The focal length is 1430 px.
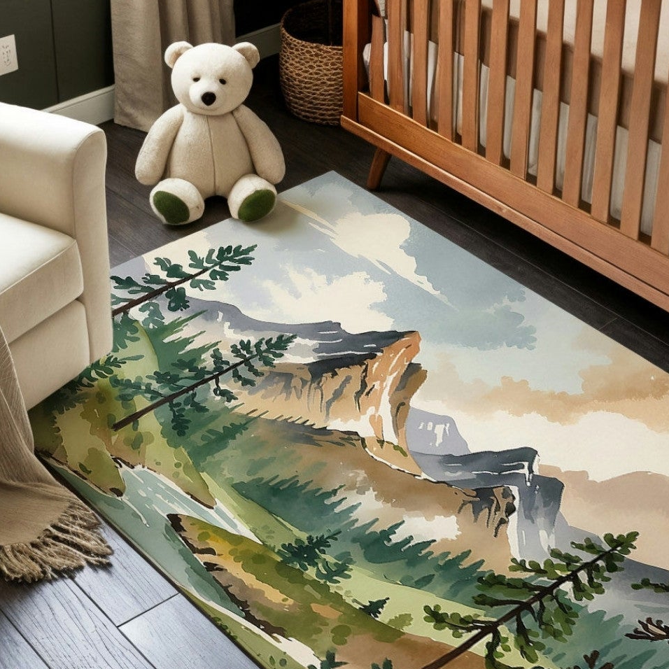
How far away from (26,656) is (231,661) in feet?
1.07

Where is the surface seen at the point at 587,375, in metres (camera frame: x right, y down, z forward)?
(0.51, 0.08, 2.93)

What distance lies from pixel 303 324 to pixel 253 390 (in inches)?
9.5

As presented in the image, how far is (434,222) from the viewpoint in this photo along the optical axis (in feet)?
11.2

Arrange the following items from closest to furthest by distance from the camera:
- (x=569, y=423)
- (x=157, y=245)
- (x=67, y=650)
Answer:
(x=67, y=650) < (x=569, y=423) < (x=157, y=245)

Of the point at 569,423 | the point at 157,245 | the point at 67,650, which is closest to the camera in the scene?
the point at 67,650

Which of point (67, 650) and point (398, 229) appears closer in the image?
point (67, 650)

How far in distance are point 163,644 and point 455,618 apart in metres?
0.48

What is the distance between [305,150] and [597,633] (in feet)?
5.69

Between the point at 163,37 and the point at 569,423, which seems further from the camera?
the point at 163,37

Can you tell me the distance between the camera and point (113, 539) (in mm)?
2560

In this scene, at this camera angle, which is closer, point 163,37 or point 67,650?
point 67,650

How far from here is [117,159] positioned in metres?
3.70

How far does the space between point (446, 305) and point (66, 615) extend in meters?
1.12

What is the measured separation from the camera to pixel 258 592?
2.45 m

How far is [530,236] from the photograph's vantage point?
3.38 m

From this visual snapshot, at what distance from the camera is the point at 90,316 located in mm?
2824

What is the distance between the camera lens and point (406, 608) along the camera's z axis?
243 cm

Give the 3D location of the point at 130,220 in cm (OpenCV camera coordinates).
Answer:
(-49, -28, 344)

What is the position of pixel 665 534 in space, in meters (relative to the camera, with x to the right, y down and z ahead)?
(0.58, 0.35, 2.56)

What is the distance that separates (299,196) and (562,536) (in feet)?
4.20

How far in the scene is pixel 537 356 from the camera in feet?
9.77

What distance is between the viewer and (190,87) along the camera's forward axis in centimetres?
327
